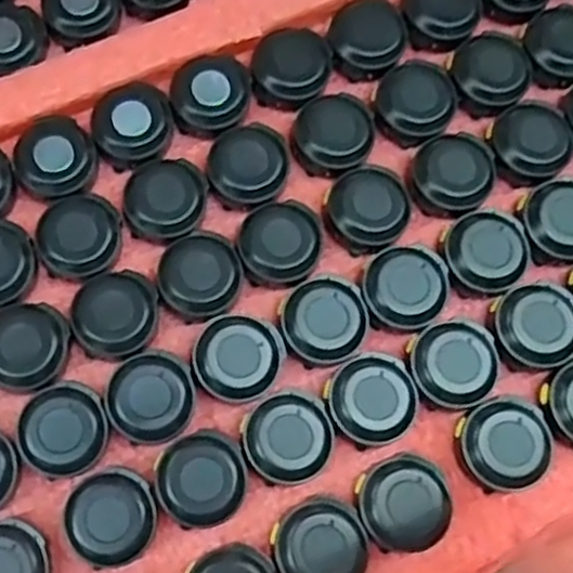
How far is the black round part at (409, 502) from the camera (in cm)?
25.3
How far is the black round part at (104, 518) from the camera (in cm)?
25.0
